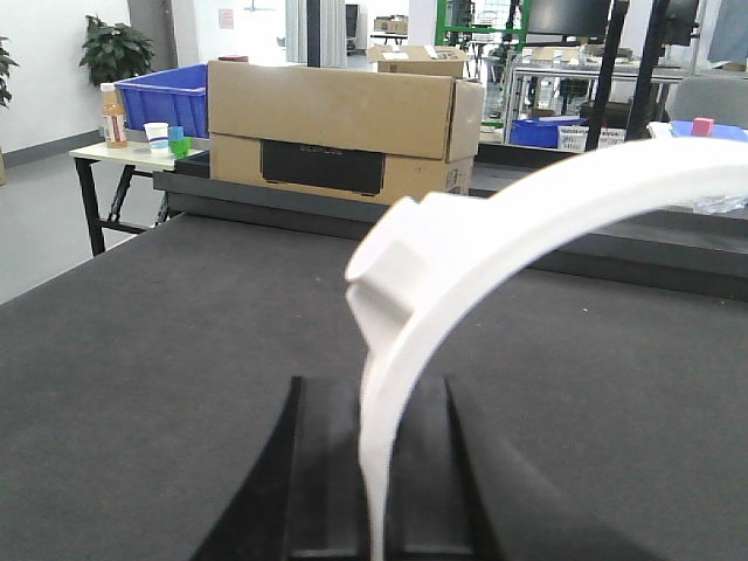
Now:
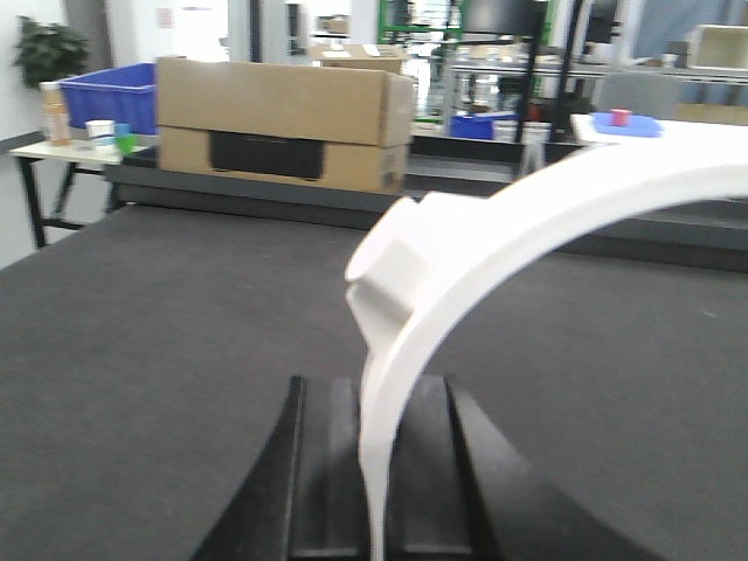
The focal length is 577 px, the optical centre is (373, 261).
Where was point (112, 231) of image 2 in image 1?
[161, 245]
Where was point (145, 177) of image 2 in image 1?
[195, 186]
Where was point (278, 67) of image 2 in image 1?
[334, 72]
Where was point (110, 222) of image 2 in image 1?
[159, 234]
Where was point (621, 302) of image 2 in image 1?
[723, 350]
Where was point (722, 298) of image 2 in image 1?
out of view
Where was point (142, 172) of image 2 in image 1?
[192, 182]
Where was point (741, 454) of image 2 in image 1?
out of view
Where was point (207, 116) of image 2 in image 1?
[260, 123]
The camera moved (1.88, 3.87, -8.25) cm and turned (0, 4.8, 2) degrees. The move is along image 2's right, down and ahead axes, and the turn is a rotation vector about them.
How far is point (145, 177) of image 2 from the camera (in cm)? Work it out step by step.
Match in image 1: (195, 186)
Lens distortion: small
Corrected for the turn = (195, 186) rotated by (0, -4.8, -2) degrees = (138, 191)
Parallax in y = 191 - 177 = 14 px
Pixels from centre = 191 - 261 = -70 px
Depth = (focal length * move down - pixels from centre * move ahead) / parallax = (577 * 3.87 - (-70) * (-8.25)) / 14 = (2232.99 - 577.5) / 14 = 1655.49 / 14 = 118.2 cm
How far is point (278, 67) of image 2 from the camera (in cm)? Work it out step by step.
Match in image 1: (334, 72)
Lens distortion: small
Corrected for the turn = (334, 72) rotated by (0, -4.8, -2) degrees = (278, 73)
Parallax in y = 73 - 67 = 6 px, too small to triangulate
Depth: about 103.4 cm
